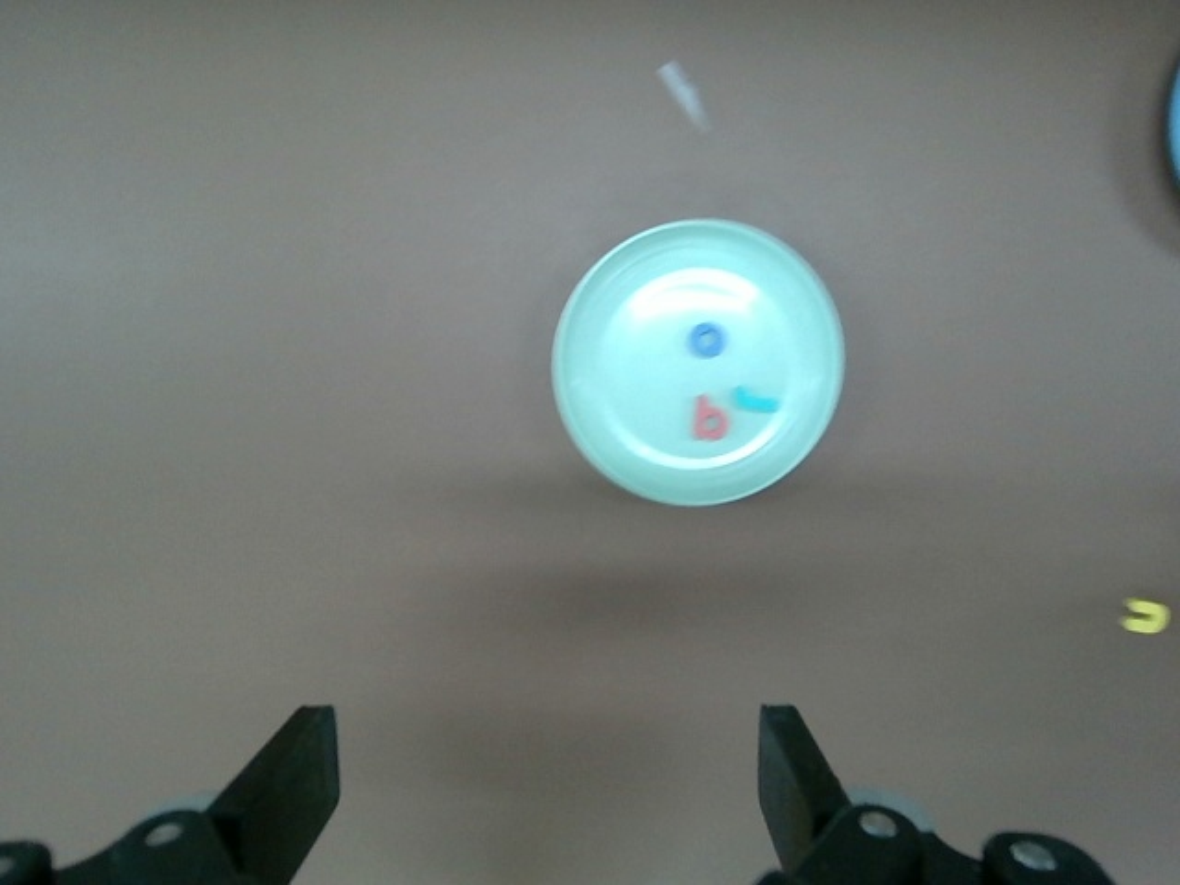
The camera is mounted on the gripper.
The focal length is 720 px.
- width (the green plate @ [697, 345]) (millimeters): 199
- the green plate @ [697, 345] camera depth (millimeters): 510
